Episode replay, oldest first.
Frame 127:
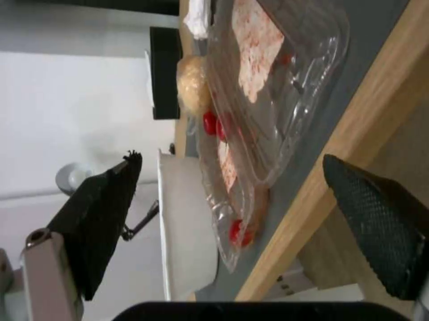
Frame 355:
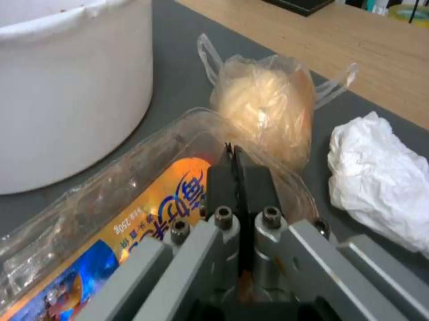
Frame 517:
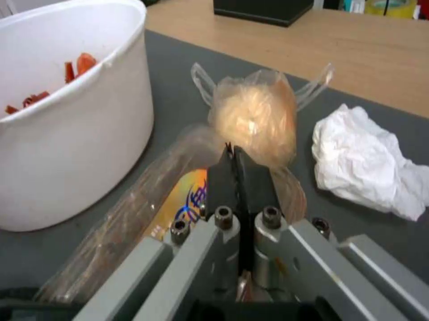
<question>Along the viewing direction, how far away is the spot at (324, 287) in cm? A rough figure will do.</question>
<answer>roughly 6 cm</answer>
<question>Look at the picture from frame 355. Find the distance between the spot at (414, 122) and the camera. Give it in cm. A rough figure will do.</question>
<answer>roughly 23 cm</answer>
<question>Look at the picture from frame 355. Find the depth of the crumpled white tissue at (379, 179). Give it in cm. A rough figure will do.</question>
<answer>roughly 13 cm</answer>
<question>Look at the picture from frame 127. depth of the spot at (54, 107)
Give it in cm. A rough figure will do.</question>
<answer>roughly 79 cm</answer>
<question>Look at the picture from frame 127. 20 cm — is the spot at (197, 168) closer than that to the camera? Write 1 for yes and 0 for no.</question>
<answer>0</answer>
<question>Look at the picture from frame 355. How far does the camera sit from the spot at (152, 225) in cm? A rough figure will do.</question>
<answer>roughly 13 cm</answer>
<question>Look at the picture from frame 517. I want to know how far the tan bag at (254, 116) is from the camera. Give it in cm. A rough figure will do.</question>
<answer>roughly 18 cm</answer>
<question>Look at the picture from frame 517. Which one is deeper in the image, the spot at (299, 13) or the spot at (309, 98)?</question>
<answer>the spot at (299, 13)</answer>
